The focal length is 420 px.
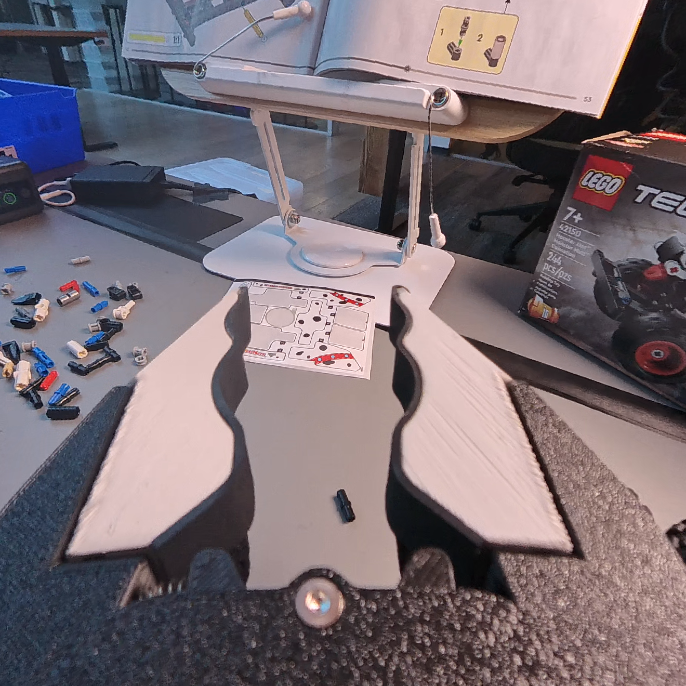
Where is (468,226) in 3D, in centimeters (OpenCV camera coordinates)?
(68.6, -65.3, 235.5)

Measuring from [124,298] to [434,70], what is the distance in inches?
11.57

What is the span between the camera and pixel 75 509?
0.065 m

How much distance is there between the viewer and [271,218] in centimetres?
50.5

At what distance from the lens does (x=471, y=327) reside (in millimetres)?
354

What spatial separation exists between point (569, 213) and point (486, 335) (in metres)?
0.106

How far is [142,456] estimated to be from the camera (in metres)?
0.074

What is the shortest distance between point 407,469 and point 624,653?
0.114ft

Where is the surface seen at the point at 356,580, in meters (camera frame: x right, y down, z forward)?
(0.005, 0.105, 0.190)

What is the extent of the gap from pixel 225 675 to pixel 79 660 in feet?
0.054

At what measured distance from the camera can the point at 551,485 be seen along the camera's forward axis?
0.073 m

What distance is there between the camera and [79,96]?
4.739 meters

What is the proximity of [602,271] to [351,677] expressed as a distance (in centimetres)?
32.5

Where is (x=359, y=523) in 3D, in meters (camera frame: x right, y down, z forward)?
(0.007, 0.089, 0.211)

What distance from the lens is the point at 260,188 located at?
1.317 meters

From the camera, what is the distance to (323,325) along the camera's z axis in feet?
1.095

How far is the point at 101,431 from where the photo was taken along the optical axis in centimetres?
7.9
